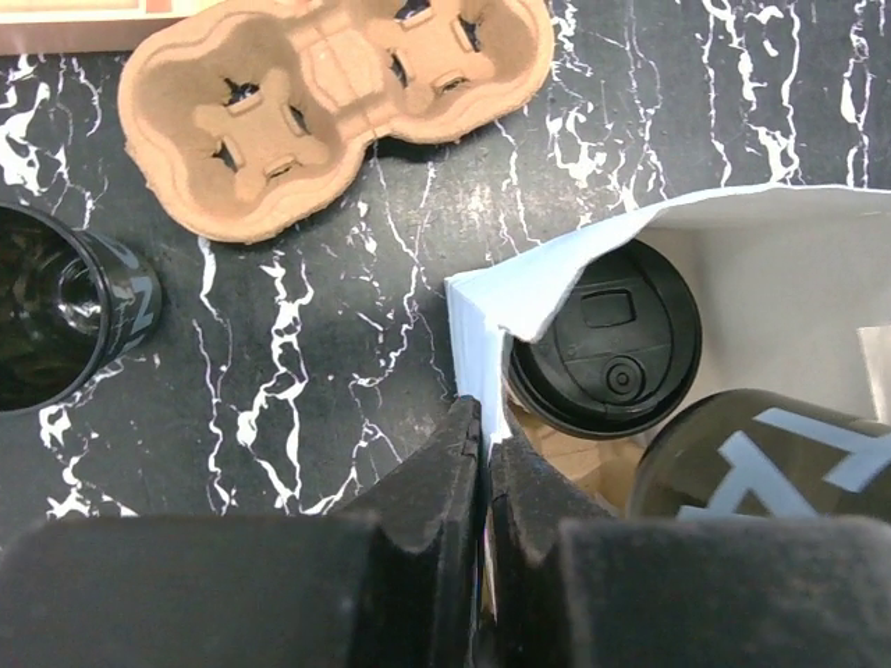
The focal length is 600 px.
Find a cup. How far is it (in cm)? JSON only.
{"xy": [36, 295], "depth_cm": 32.2}
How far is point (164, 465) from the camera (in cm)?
35.4
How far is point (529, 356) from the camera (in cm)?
23.1
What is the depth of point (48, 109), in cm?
32.1
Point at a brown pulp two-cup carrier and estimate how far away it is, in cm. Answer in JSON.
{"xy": [270, 84], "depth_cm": 32.7}
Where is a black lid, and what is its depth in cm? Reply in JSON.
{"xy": [603, 376], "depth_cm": 23.6}
